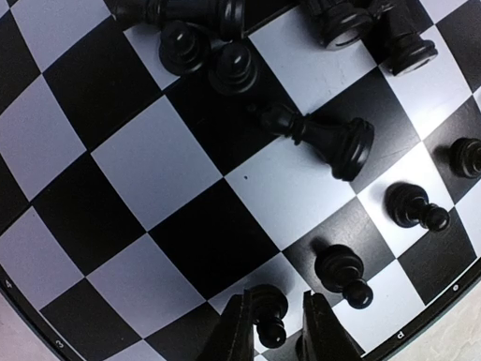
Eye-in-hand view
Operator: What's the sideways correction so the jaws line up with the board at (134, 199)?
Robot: 0.046 metres left
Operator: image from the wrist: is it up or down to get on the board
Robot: Up
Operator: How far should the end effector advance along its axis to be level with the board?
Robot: ~0.019 metres
